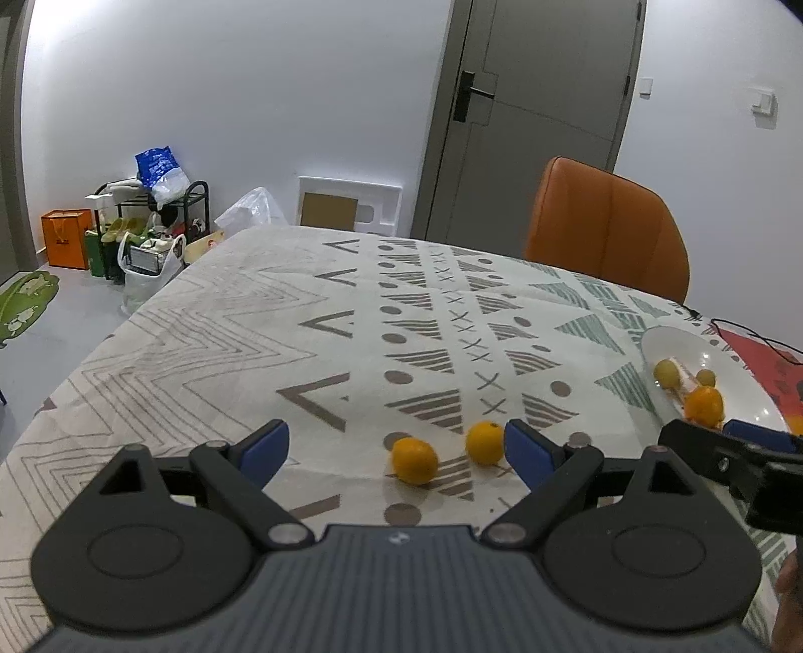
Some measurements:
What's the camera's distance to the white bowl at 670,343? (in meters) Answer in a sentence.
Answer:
The range from the camera to the white bowl at 670,343 is 0.306 m.
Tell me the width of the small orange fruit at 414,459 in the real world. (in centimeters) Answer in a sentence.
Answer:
The estimated width of the small orange fruit at 414,459 is 2.4 cm.
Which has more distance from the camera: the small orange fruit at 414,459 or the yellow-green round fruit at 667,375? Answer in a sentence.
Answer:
Between the yellow-green round fruit at 667,375 and the small orange fruit at 414,459, the more distant from the lens is the yellow-green round fruit.
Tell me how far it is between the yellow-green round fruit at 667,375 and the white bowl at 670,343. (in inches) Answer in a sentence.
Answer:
Going straight from the yellow-green round fruit at 667,375 to the white bowl at 670,343 covers 2.3 in.
